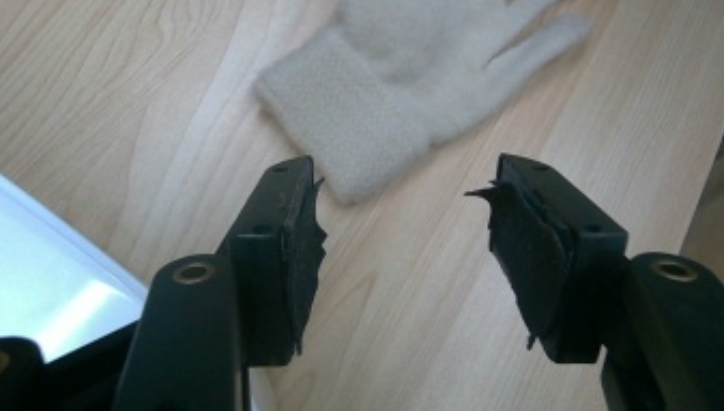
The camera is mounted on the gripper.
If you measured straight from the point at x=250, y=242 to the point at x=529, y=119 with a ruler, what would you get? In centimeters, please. 19.6cm
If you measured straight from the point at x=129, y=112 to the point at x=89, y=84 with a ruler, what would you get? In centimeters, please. 2.5cm
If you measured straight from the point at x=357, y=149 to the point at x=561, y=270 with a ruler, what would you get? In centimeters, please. 14.7cm
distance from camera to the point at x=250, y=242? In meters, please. 0.081m
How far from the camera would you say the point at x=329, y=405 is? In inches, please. 7.7in
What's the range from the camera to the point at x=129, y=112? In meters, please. 0.223m
